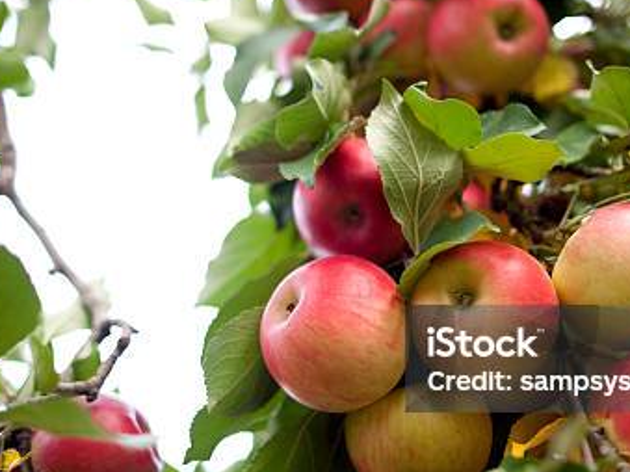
**Give me the range from the camera to the green leaf @ (411, 166). I need it in meters. Tell me briefly.**
Seen from the camera, the green leaf @ (411, 166) lies at a depth of 0.752 m.

**Quick check: how far is the green leaf @ (411, 166) from pixel (398, 52) in meters? Tell me briefly.**
Taking depth into account, the green leaf @ (411, 166) and pixel (398, 52) are 0.224 m apart.

**From where this photo was taken, how far away is pixel (398, 52) in meters? Tell me briefly.**
In camera coordinates, pixel (398, 52) has a depth of 0.962 m.

